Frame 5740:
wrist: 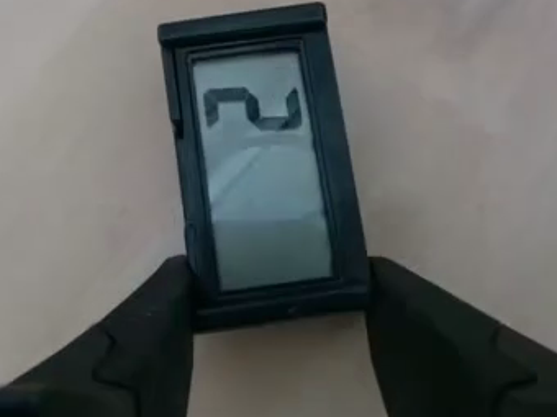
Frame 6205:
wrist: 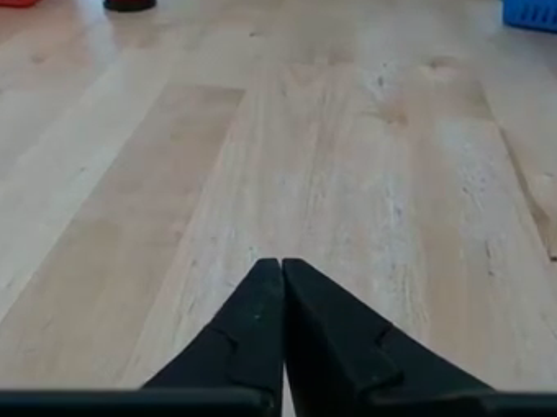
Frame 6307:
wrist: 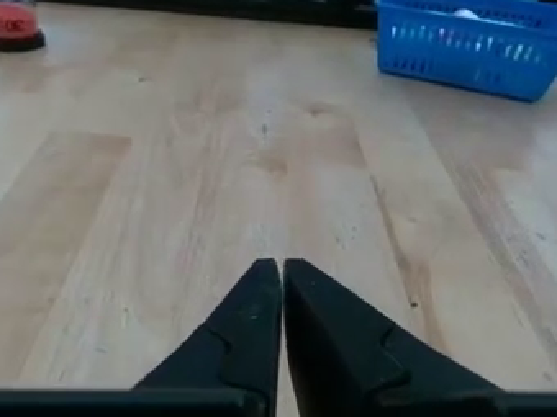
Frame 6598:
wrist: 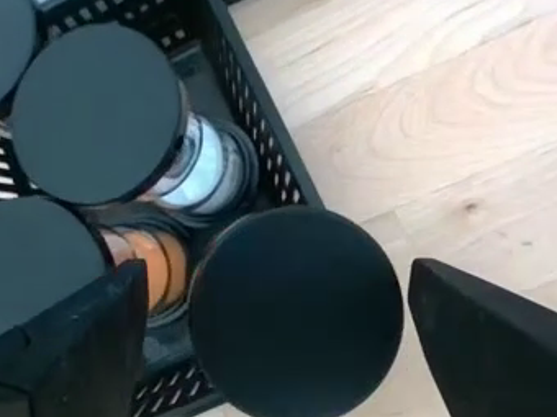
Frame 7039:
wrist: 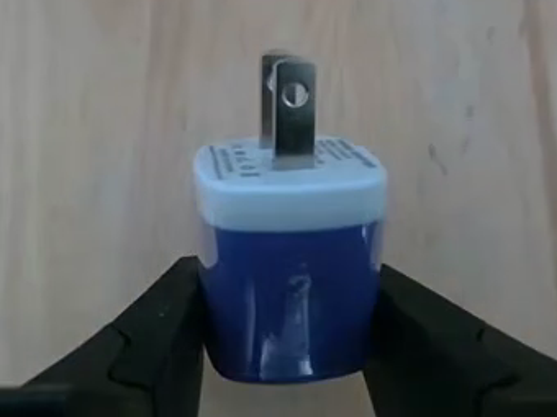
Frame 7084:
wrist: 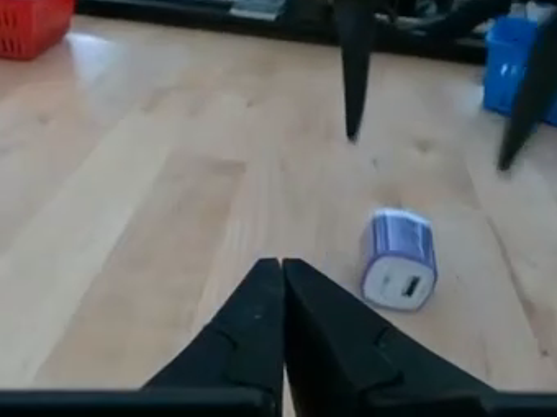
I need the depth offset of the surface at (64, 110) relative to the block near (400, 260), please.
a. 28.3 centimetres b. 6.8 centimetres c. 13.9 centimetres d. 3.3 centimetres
c
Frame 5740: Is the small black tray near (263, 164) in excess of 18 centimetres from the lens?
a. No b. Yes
a
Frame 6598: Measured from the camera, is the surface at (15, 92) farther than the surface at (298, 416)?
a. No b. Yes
b
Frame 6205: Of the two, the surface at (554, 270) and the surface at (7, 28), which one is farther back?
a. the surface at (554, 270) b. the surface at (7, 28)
b
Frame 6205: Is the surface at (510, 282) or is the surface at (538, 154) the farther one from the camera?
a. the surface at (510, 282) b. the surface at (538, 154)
b
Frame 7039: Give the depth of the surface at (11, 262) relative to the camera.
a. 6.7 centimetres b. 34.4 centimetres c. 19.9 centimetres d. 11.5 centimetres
d
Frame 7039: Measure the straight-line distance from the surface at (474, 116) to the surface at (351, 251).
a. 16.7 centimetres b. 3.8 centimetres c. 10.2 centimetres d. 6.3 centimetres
d
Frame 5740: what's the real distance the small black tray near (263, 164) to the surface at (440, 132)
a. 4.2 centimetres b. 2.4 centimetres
a
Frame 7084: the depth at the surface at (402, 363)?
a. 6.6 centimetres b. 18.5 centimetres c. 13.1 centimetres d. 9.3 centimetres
a
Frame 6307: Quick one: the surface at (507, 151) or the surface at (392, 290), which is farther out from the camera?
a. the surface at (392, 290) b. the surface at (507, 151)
b
